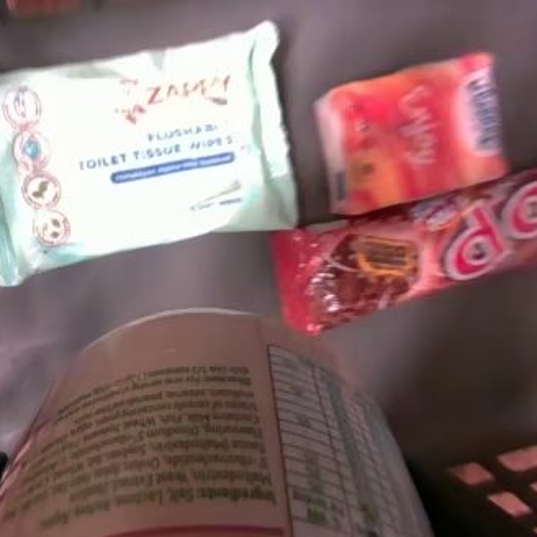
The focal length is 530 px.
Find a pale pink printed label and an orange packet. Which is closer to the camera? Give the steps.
Pale pink printed label: at (213, 428), depth ≈ 6.4 cm
Orange packet: at (410, 133), depth ≈ 21.6 cm
Comparison: 6.4 < 21.6
Closer to the camera: pale pink printed label
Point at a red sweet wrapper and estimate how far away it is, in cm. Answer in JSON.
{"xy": [451, 246], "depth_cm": 24.0}
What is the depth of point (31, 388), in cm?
24.3
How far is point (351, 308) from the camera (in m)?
0.241
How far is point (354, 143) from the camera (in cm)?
21.6
